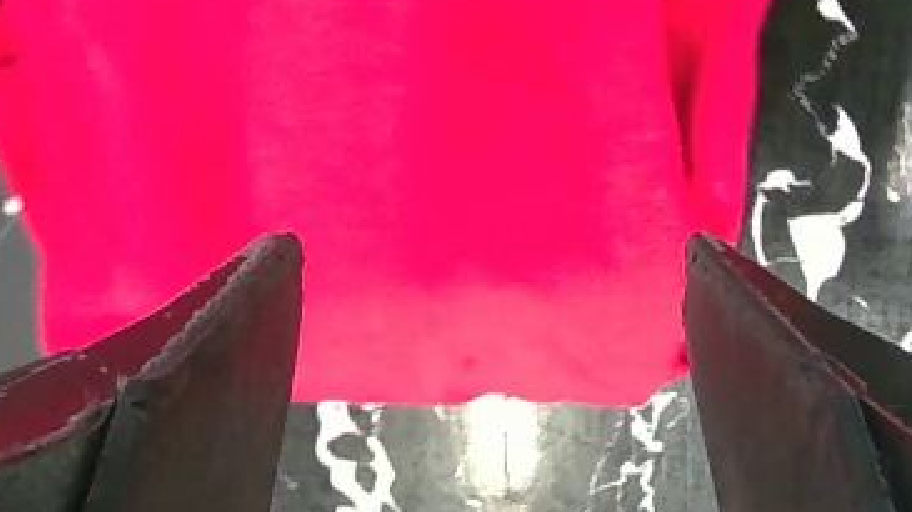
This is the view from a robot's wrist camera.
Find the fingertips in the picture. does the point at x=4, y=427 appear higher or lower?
In the picture, the point at x=4, y=427 appears lower than the fingertips.

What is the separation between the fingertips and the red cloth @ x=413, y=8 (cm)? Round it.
About 11 centimeters from the red cloth @ x=413, y=8.

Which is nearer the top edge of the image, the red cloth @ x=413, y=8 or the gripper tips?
The red cloth @ x=413, y=8 is closer to the top edge than the gripper tips.

